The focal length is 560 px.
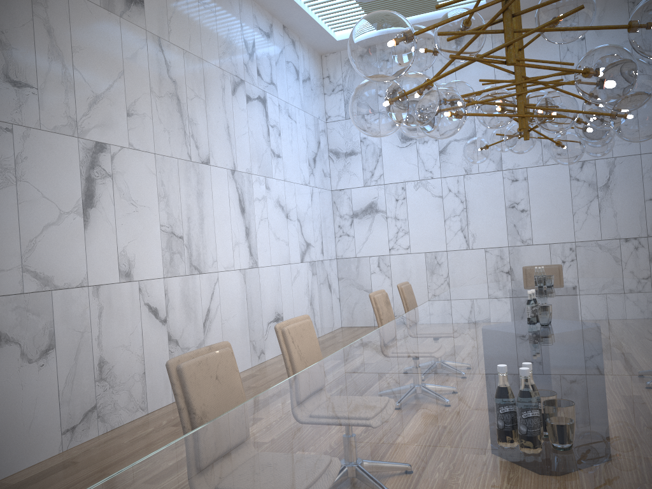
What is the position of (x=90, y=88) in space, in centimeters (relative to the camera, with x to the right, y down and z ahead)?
(-205, -135, 491)

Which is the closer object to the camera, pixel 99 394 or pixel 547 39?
pixel 547 39

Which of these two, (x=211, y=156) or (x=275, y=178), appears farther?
(x=275, y=178)

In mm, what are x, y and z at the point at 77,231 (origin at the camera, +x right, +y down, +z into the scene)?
(-2048, -107, 4650)

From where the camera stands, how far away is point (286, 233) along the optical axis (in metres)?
8.41

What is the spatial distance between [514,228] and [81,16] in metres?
6.95

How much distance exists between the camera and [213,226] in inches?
259

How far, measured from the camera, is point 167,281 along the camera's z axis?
5.69 metres

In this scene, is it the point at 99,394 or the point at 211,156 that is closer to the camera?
the point at 99,394

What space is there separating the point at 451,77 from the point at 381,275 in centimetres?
357

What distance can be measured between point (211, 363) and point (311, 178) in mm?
7153

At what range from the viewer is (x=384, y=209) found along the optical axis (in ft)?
32.7

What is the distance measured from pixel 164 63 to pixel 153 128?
0.77 metres

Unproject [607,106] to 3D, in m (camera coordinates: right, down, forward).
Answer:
(1.50, -0.74, 3.01)

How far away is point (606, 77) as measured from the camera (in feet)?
8.73

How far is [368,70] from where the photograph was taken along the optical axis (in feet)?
7.47

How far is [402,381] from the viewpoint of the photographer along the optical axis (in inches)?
90.7

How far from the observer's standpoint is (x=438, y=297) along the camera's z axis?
19.2 feet

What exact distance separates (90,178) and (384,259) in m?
6.05

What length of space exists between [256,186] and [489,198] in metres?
4.00

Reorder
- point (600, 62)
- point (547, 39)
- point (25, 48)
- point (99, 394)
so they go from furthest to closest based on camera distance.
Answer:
point (99, 394), point (25, 48), point (547, 39), point (600, 62)

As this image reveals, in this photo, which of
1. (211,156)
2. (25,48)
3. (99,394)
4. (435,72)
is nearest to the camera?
(25,48)

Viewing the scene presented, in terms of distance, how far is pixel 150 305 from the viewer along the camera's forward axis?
17.8 ft
